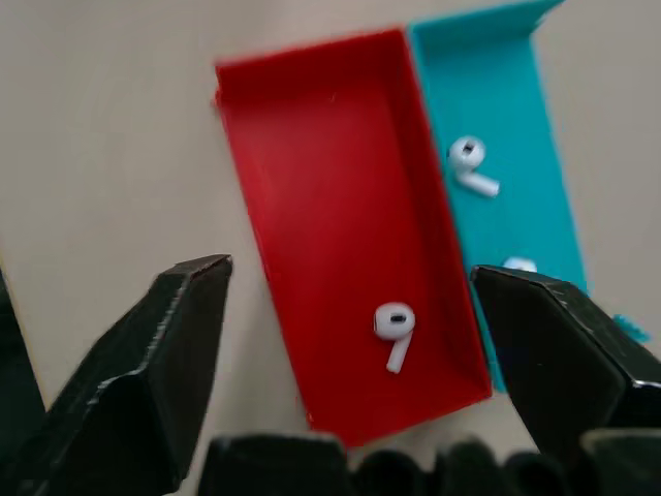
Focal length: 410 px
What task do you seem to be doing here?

I seem to be moving white earbuds between the two trays.

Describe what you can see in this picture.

Two black gripper fingers are over a pale surface holding a red tray and a teal tray side by side, with white earbuds lying in them.

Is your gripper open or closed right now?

It's open.

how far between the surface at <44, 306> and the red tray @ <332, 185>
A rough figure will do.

12 centimetres

